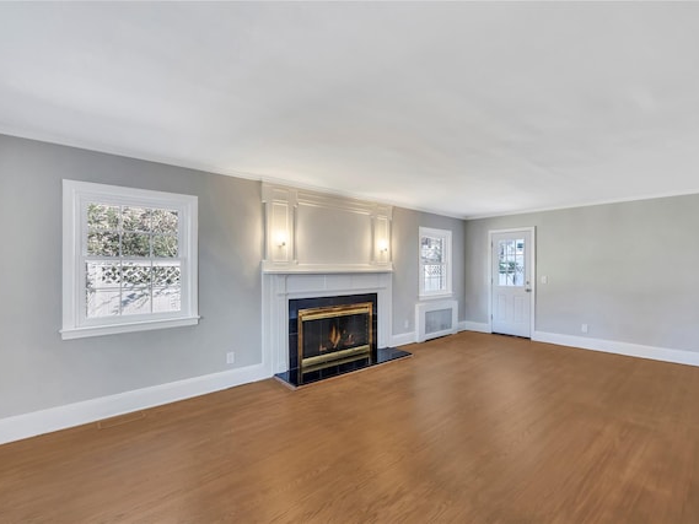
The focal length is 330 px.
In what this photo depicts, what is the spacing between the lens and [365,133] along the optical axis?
2683 millimetres

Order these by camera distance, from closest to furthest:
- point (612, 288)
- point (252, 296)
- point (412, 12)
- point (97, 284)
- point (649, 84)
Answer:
1. point (412, 12)
2. point (649, 84)
3. point (97, 284)
4. point (252, 296)
5. point (612, 288)

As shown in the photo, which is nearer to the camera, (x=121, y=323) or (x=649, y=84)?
(x=649, y=84)

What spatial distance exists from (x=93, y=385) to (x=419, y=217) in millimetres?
5193

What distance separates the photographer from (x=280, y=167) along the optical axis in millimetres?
3698

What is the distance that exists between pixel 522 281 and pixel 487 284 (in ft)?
2.32

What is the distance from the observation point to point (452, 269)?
271 inches

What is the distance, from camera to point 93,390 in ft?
10.1

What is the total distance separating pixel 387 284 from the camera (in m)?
5.49

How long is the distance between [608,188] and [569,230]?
134cm

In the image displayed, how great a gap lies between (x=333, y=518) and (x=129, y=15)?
2.70 meters

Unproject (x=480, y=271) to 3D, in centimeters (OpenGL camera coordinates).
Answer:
(281, -21, -696)

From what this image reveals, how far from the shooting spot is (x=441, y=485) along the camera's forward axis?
2132 millimetres

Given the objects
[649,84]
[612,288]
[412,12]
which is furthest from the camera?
[612,288]

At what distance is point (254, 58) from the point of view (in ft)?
5.68

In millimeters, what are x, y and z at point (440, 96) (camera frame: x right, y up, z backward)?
(583, 1059, -2093)

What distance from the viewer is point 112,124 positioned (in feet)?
8.64

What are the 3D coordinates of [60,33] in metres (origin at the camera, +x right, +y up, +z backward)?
(-1.35, 1.07, -1.58)

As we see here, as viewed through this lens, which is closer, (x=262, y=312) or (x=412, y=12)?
(x=412, y=12)

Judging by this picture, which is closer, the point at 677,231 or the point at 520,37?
the point at 520,37

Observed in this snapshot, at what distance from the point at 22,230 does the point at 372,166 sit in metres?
3.16

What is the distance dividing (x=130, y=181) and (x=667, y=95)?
14.2 feet

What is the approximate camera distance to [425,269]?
6409mm
